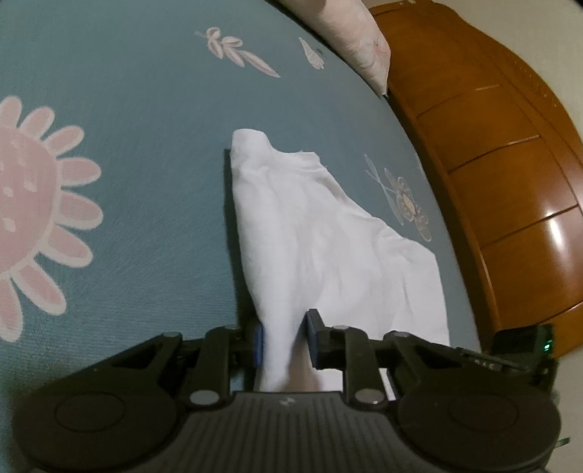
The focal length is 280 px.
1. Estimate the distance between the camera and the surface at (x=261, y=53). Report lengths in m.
Roughly 0.323 metres.
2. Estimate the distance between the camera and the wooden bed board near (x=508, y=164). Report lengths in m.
Roughly 0.644 metres.
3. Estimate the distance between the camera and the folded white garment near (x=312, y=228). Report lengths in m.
Roughly 0.195 metres.
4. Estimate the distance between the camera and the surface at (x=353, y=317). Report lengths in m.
Roughly 0.192 metres.
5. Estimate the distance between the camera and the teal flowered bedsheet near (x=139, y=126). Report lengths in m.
Roughly 0.143 metres.
